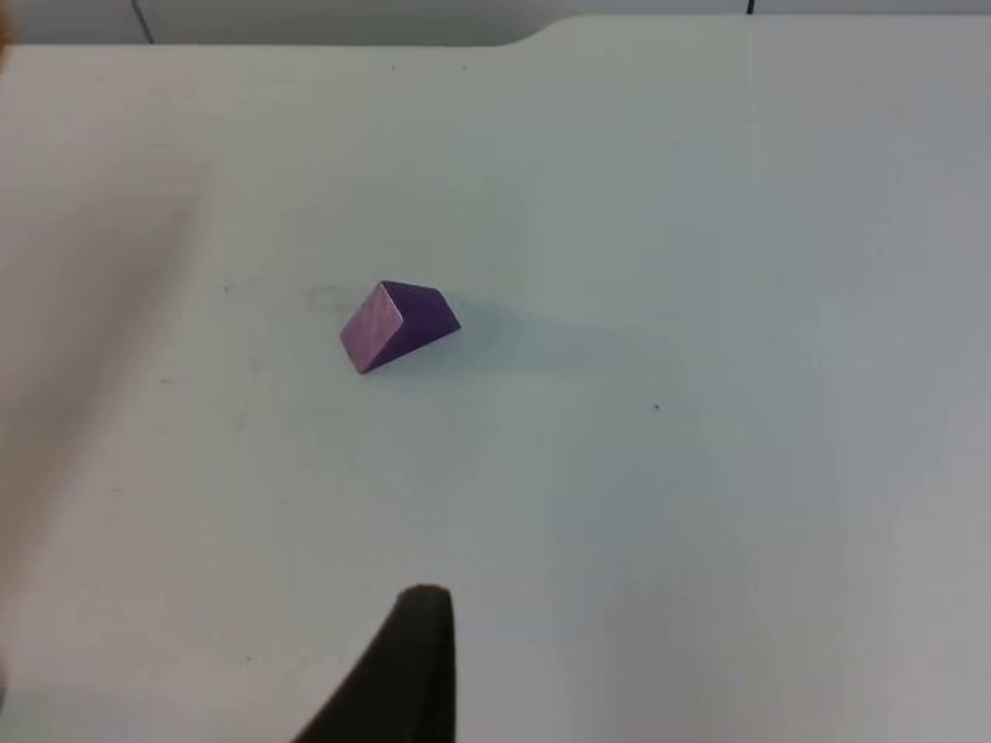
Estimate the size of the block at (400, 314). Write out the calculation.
Physical size ≈ 5.8 cm
Edge pixels: (343, 341), (443, 295)
Size in the image = sqrt((443 - 343)^2 + (341 - 295)^2) = 110 px
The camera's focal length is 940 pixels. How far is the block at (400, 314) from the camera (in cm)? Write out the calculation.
Distance = focal length * physical size / size in the image = 940 * 5.8 / 110 = 49.6 cm
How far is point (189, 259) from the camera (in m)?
0.53
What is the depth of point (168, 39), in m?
0.66
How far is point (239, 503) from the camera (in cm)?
45.5
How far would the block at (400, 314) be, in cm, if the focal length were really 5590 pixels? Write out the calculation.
Distance = focal length * physical size / size in the image = 5590 * 5.8 / 110 = 294.7 cm
